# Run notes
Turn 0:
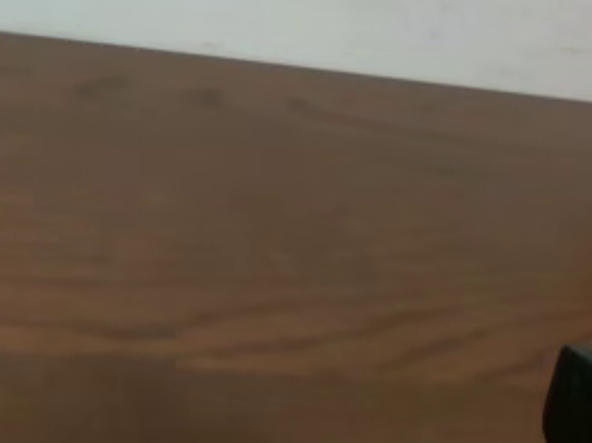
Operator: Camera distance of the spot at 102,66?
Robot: approximately 53.7 centimeters
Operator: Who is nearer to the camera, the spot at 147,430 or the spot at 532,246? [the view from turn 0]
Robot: the spot at 147,430
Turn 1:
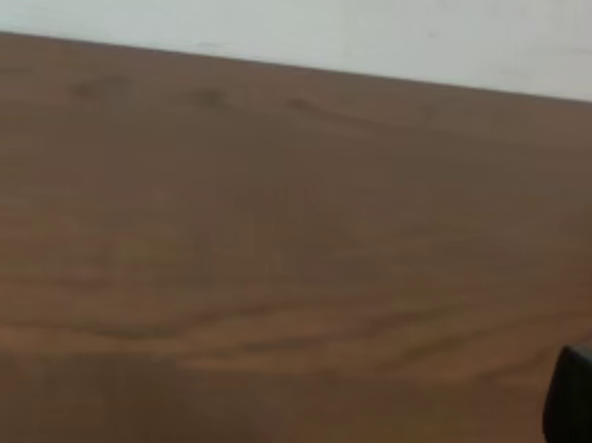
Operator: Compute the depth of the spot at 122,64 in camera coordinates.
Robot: approximately 54.8 centimeters
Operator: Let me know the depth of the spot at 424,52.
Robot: approximately 63.3 centimeters
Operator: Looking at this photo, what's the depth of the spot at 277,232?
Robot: approximately 42.0 centimeters
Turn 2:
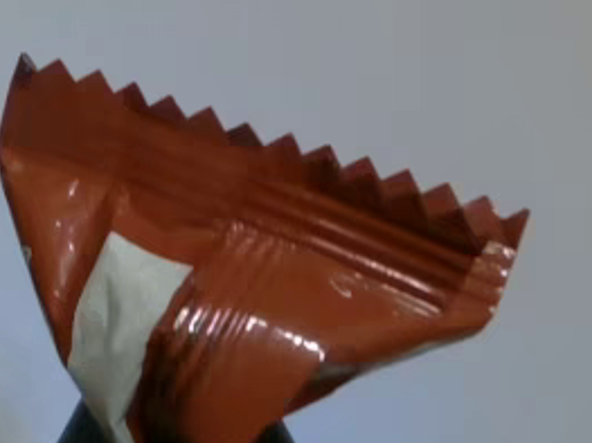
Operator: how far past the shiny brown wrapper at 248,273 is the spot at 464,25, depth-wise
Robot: approximately 12.4 centimeters
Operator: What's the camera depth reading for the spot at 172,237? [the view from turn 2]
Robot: approximately 7.6 centimeters
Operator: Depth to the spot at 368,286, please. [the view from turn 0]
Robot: approximately 40.1 centimeters
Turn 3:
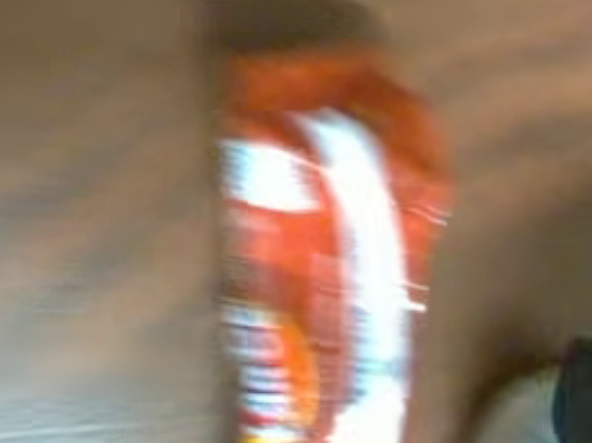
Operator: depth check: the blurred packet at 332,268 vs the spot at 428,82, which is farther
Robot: the spot at 428,82
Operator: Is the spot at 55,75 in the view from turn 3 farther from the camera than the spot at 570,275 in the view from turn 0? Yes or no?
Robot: no
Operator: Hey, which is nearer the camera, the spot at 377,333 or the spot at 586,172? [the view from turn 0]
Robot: the spot at 377,333
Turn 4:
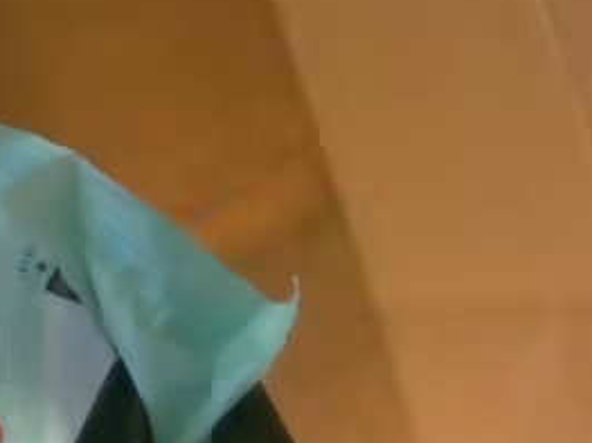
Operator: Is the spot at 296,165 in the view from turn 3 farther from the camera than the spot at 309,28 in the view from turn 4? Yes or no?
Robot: no
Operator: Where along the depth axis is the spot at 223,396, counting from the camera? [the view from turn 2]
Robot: approximately 7.4 centimeters
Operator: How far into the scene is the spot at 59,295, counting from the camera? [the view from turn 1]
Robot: approximately 33.6 centimeters
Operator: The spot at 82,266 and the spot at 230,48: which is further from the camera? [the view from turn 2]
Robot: the spot at 230,48
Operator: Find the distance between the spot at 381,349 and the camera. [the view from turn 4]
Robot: approximately 54.1 centimeters
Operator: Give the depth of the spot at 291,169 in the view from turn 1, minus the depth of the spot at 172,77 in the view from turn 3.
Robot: 31.0 centimeters
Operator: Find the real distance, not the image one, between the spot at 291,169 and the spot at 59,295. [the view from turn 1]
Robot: approximately 19.3 centimeters
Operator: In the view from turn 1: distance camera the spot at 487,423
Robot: approximately 34.4 centimeters
